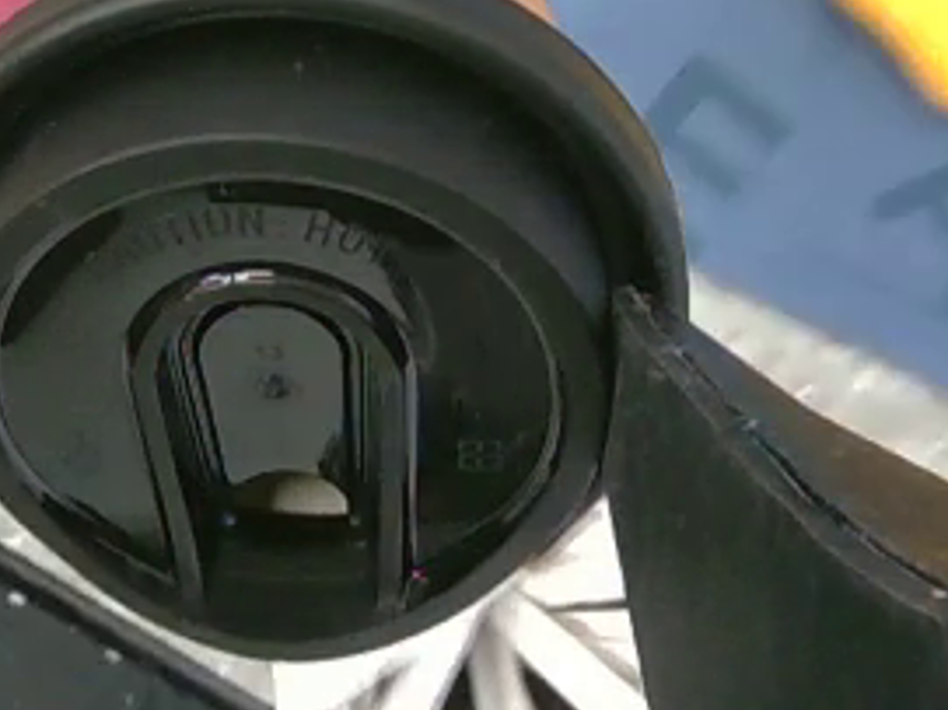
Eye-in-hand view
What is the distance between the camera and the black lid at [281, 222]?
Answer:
13.1 cm
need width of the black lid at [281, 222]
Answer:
7.8 cm
